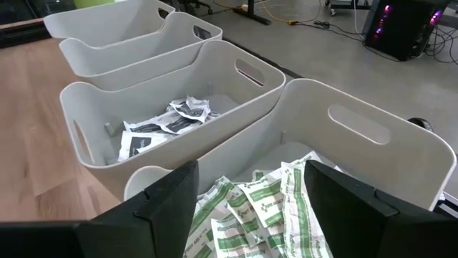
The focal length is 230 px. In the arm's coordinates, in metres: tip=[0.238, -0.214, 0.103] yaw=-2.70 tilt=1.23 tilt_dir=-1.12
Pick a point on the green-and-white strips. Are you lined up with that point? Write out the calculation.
Green-and-white strips: at (265, 204)
Spot straight below the gripper: (254, 232)
Gap right in the image ≈ 0.009 m
Gap up in the image ≈ 0.018 m
Image right, in the arm's axes = (cos(yaw), sin(yaw)) = (cos(-2.70), sin(-2.70)) = (-0.904, -0.427)
Image up, in the arm's axes = (-sin(yaw), cos(yaw)) = (0.427, -0.904)
Move = gap right · image right + gap up · image up = 0.009 · (-0.904, -0.427) + 0.018 · (0.427, -0.904) = (0.000, -0.020) m
Goal = tip + move = (0.238, -0.214) + (0.000, -0.020) = (0.238, -0.234) m
Length of the move = √(0.000² + (-0.020)²) = 0.02000 m
Lined up (within 0.02 m)? 0.02000 ≥ 0.02, so no
